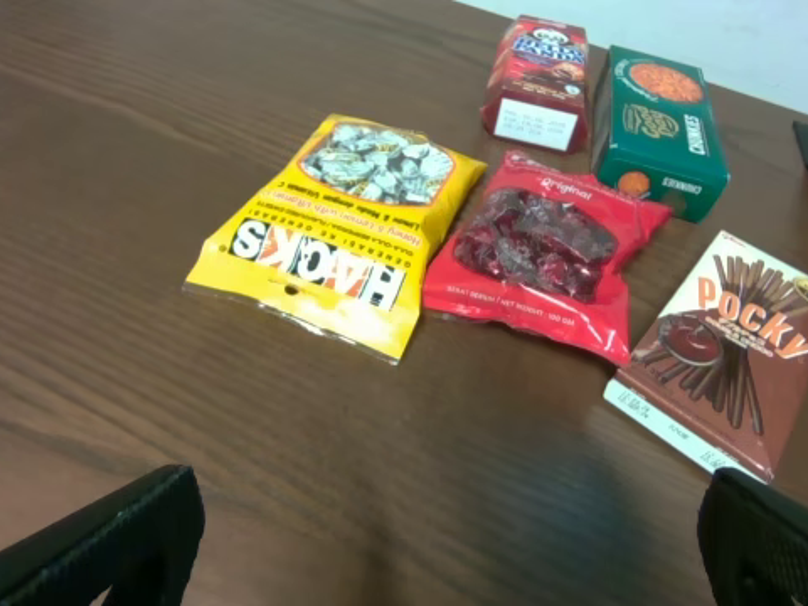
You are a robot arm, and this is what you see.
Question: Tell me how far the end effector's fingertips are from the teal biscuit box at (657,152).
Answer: 313 millimeters

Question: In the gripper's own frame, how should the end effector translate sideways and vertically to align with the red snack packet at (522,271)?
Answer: right: 38 millimeters, down: 35 millimeters

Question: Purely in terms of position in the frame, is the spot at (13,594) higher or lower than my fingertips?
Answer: lower

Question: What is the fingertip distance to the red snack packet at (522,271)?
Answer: 190 millimeters

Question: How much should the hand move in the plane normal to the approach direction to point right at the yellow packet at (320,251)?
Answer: left: 62 millimeters, down: 24 millimeters

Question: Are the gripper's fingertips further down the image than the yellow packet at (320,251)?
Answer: yes

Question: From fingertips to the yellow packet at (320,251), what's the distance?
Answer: 196 millimeters

